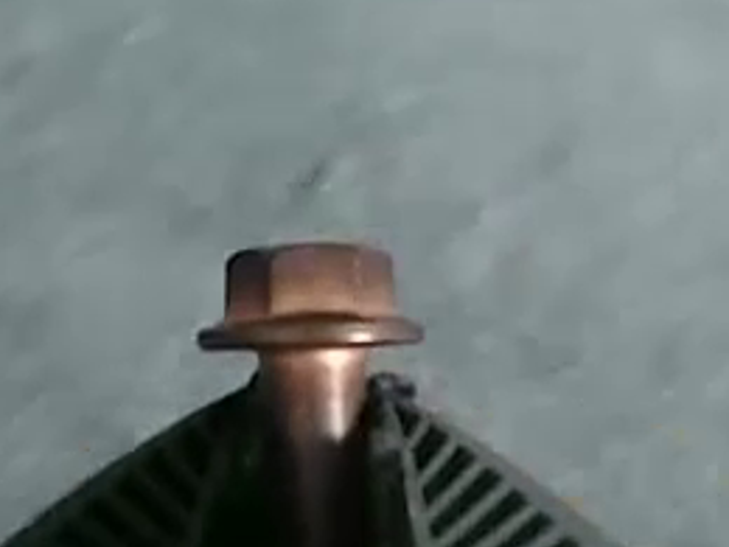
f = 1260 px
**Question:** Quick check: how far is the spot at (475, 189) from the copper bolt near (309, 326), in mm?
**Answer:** 203

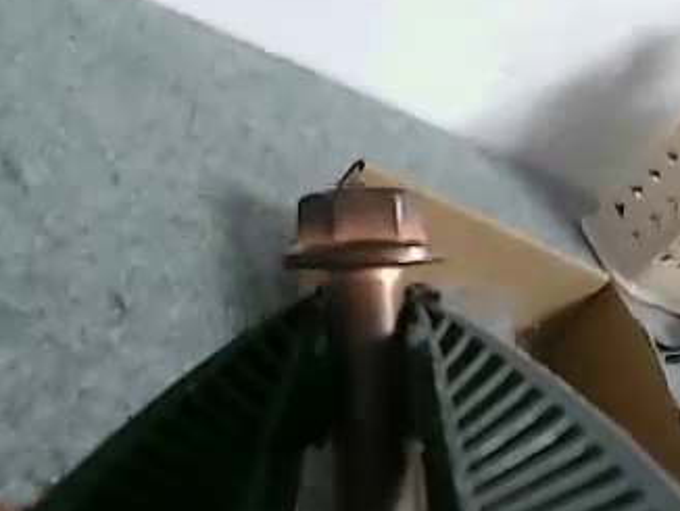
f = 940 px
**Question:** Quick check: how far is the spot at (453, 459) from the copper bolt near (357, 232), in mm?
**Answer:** 30

